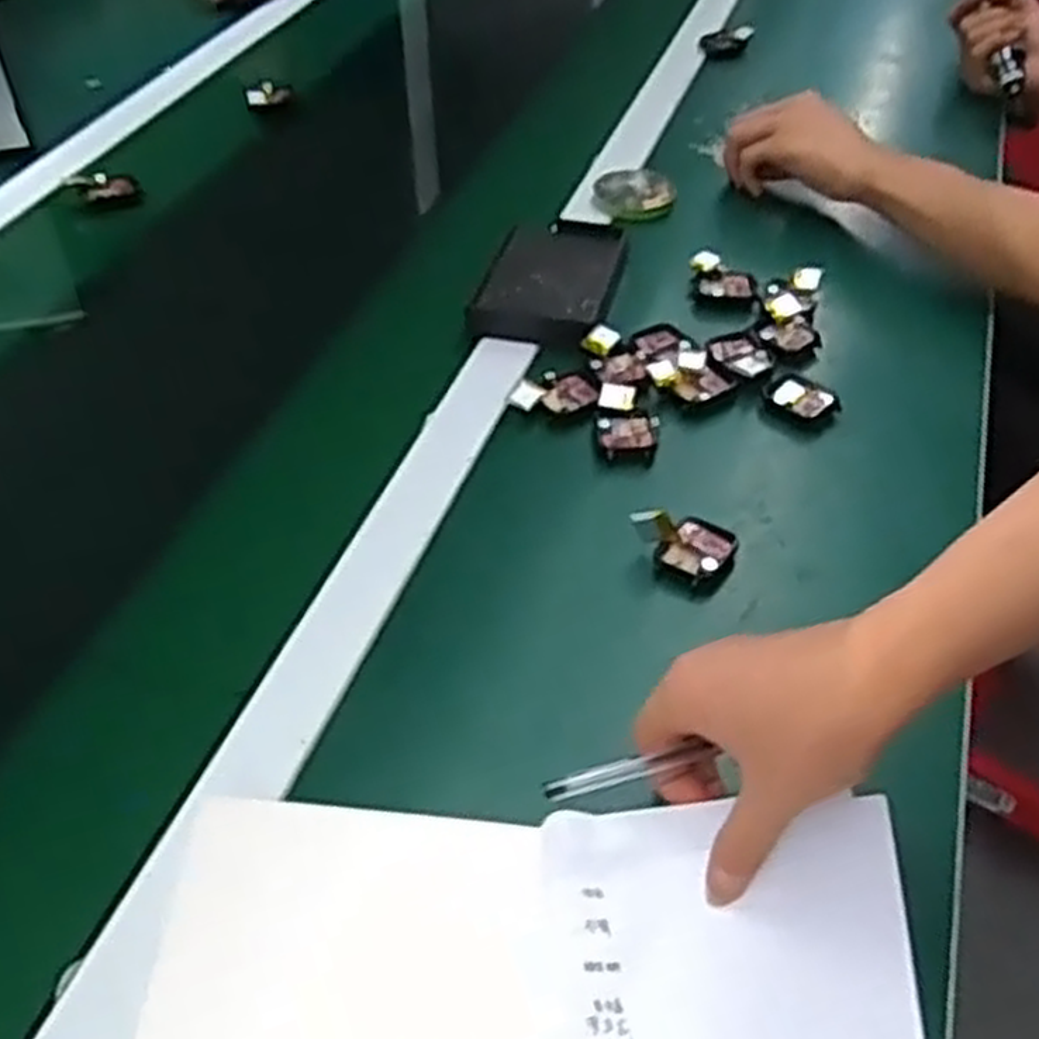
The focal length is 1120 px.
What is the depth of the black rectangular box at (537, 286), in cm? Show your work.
Endpoints: (478, 289), (617, 288)
Actual size ≈ 10.0 cm
Size in pixels = √((617 − 478)² + (289 − 288)²) = 139 px
Depth = focal length × actual size / size in pixels = 1120 × 10.0 / 139 = 80.6 cm
